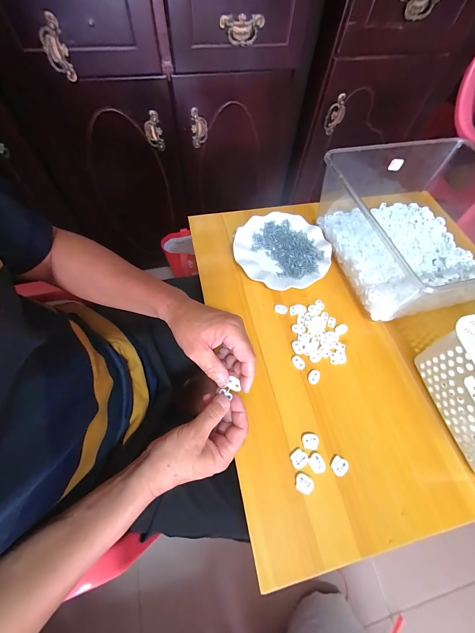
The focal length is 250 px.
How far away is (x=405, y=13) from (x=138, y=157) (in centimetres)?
65.2

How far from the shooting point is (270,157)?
766mm

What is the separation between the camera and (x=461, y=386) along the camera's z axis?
32.3 cm

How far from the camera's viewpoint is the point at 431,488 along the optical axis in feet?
1.07

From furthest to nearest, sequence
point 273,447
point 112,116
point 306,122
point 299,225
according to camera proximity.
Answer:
point 306,122
point 112,116
point 299,225
point 273,447

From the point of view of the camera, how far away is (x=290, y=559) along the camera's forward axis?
29.0cm

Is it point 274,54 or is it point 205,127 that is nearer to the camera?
point 274,54

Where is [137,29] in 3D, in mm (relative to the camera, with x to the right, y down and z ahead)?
(-191, -546, 482)

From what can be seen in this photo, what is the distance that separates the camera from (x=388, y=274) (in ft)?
1.48

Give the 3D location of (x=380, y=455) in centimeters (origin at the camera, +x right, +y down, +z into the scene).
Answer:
(19.5, 18.9, 34.4)

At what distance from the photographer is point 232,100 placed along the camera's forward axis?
0.62 m

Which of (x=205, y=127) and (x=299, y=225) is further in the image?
(x=205, y=127)

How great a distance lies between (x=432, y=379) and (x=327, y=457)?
194 mm

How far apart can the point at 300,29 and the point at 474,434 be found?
0.79m

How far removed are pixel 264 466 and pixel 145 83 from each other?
0.77 m

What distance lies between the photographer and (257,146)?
0.73 m

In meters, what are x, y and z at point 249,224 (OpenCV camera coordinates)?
(0.025, -0.186, 0.511)

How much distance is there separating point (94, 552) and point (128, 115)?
78.9cm

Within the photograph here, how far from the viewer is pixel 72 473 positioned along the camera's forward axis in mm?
306

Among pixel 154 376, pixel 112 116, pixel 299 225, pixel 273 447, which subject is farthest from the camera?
pixel 112 116

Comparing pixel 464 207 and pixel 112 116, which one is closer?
pixel 112 116

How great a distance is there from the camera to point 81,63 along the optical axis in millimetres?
496

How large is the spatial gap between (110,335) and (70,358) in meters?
0.12
